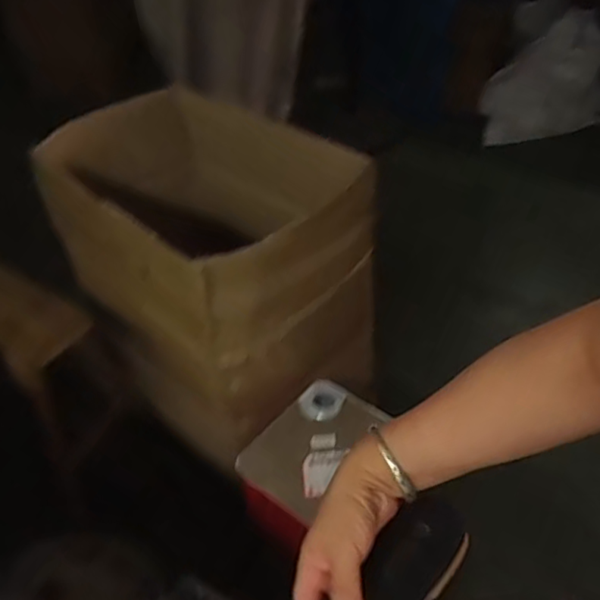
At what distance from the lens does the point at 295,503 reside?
954 millimetres

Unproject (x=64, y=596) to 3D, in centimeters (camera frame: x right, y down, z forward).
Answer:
(-40.4, 50.8, 102.8)

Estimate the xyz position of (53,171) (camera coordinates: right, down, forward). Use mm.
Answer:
(-447, -233, 1089)

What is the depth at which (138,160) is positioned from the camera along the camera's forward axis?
4.747 ft

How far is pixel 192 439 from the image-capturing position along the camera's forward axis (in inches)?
51.22

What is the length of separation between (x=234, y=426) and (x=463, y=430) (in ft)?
2.30

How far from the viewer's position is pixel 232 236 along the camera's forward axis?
5.069 ft

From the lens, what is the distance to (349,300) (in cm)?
125.6

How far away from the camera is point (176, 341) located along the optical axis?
1.06 metres

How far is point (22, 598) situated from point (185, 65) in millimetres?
1224

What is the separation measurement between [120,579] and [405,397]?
85.8cm

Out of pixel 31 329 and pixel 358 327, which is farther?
pixel 358 327

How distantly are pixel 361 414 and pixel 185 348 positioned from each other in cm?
33.3

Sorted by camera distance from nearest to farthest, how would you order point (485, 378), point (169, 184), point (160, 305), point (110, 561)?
1. point (485, 378)
2. point (160, 305)
3. point (110, 561)
4. point (169, 184)

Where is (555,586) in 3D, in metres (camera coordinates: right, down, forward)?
(0.506, 0.568, 1.189)

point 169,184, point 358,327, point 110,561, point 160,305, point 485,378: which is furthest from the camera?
point 169,184

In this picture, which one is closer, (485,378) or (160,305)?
(485,378)

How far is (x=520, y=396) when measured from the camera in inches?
16.15

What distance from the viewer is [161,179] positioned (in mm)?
1473

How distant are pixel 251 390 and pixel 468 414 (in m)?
0.65

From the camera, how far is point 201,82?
61.10 inches

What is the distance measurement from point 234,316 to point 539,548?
80.8cm

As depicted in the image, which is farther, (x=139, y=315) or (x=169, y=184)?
(x=169, y=184)
